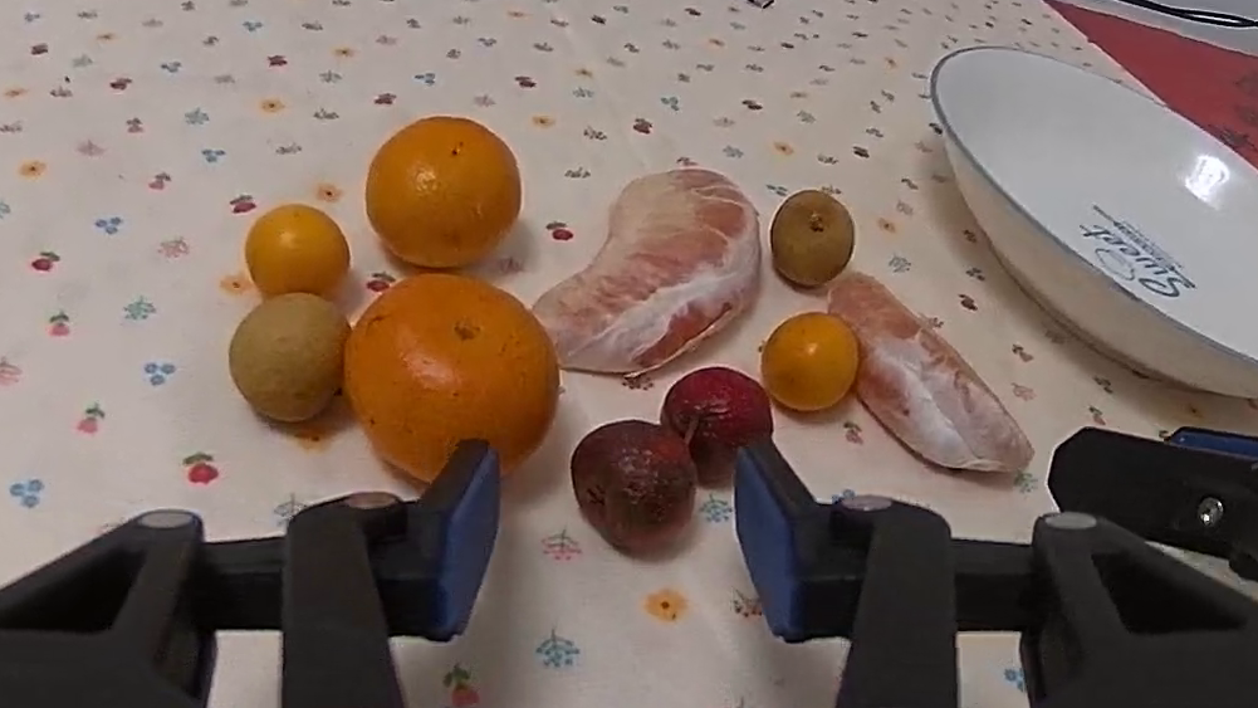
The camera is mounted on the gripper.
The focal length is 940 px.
### The red fruit at (634,469): how wide in cm?
I'd put it at 2.4cm.

### Which is nearest the camera out of the red fruit at (634,469) and the brown-green small fruit at (808,232)?
The red fruit, it seems.

